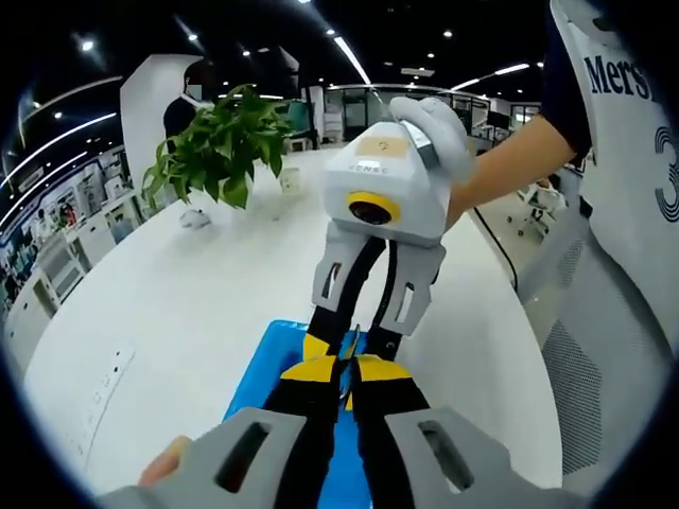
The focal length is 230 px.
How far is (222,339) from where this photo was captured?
24.9 centimetres

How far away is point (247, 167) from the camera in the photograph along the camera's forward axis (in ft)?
1.432

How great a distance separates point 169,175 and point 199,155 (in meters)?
0.090

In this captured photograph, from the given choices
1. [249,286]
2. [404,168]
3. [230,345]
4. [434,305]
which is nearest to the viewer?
[404,168]

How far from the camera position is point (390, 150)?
0.094m

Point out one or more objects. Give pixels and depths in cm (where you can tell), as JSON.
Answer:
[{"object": "tweezers", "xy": [353, 338]}, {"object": "potted plant", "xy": [218, 143], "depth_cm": 34.3}, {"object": "container", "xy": [278, 355], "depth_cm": 21.2}]

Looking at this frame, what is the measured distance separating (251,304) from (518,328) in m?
0.382

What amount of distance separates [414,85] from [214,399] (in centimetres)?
672.6

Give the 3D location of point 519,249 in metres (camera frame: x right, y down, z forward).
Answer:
(1.645, -0.053, 1.630)

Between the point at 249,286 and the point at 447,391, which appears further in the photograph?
the point at 249,286

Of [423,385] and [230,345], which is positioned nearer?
[423,385]

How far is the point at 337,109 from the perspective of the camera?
533.4cm

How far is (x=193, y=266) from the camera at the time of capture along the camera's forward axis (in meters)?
0.389

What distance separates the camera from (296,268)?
1.212 feet

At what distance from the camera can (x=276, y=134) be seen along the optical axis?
0.420 meters

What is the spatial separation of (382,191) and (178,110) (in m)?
1.473

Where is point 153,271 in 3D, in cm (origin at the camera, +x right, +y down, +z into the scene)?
(-44.5, 3.9, 38.1)

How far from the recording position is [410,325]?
13.3 cm
